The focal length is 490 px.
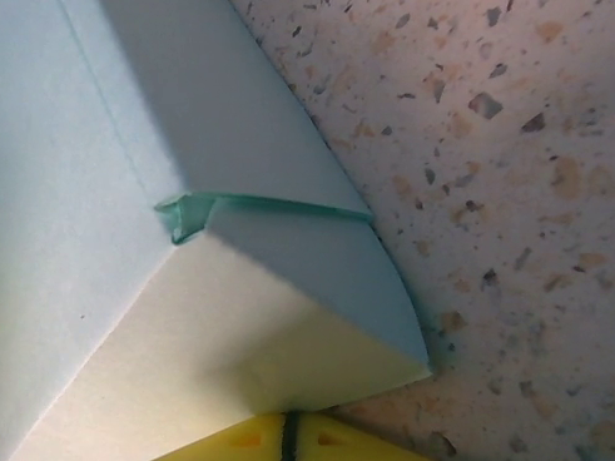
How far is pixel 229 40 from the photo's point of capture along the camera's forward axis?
9.5cm

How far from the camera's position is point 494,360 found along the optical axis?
0.236ft

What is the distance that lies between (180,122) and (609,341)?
0.06 metres

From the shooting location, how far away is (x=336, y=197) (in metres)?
0.08

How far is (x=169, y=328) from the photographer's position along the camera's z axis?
6.6cm

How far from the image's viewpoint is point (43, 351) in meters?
0.08

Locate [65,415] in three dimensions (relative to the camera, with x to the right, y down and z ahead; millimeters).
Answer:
(-42, 32, 81)

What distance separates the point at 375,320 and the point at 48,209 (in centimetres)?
5.6

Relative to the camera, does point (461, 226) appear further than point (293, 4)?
No

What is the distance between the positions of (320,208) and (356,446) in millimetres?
37

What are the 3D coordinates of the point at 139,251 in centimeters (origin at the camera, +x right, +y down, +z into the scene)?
(-2.1, 0.3, 6.1)

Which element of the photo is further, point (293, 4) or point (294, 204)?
point (293, 4)

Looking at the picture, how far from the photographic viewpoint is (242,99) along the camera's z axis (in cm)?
8.1

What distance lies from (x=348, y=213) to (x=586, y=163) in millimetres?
33

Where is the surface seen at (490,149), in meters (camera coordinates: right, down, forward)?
(0.026, -0.012, 0.073)

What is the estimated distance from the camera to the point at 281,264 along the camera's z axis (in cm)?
6.2

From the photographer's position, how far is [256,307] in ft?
0.21

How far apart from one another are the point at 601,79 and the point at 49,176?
81 mm

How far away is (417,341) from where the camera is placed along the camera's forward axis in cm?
7.7

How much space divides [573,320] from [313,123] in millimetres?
55

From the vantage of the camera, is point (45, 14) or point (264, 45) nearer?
point (45, 14)
